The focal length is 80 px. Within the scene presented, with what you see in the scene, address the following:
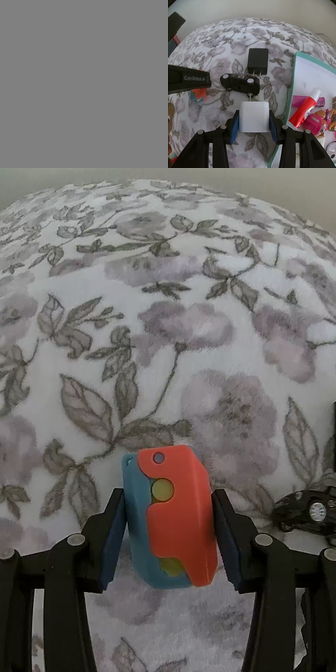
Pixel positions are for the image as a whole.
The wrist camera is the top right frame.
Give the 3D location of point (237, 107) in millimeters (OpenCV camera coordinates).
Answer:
(-27, 43, 138)

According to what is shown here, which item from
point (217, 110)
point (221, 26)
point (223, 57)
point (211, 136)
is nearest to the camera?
point (211, 136)

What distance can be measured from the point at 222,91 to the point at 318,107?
202 mm

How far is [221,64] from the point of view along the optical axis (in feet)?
0.619

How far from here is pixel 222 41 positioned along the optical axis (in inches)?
9.54

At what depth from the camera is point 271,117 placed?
9.4 cm

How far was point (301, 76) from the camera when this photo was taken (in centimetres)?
14.9

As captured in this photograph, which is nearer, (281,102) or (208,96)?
(281,102)

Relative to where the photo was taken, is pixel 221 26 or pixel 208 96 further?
pixel 221 26

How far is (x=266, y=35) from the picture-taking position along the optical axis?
228 mm

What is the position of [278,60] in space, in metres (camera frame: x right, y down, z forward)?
(0.063, -0.058, 0.177)

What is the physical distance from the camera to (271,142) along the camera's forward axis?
0.104 metres

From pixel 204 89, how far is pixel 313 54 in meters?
0.304

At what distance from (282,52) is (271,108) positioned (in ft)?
0.475

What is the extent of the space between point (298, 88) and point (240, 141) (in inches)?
5.79

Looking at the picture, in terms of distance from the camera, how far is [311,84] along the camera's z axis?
0.453 ft

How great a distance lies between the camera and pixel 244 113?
0.331ft
